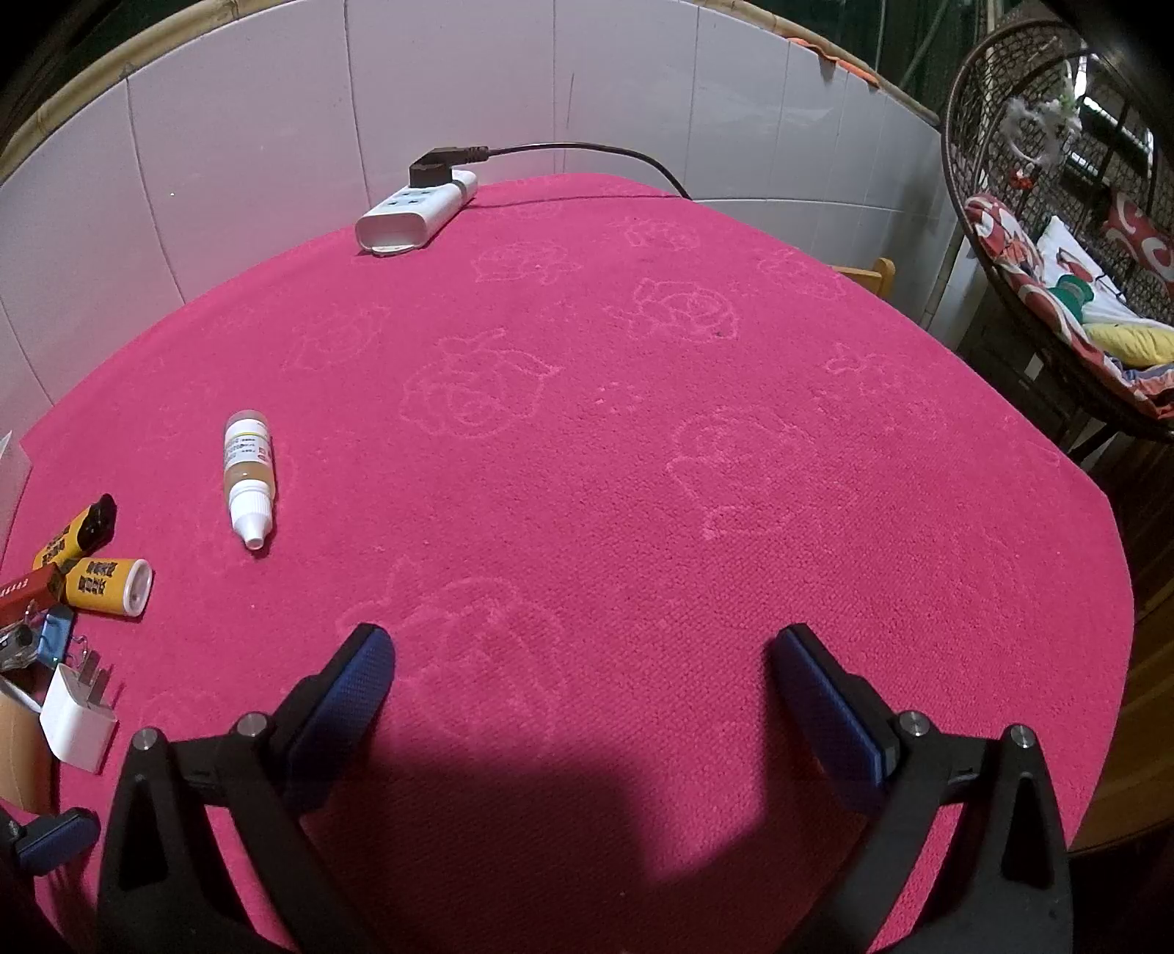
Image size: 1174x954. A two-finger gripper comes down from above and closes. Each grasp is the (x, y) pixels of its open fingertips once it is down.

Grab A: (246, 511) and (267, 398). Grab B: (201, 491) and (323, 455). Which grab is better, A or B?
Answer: B

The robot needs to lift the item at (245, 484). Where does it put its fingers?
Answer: [[216, 509], [302, 462]]

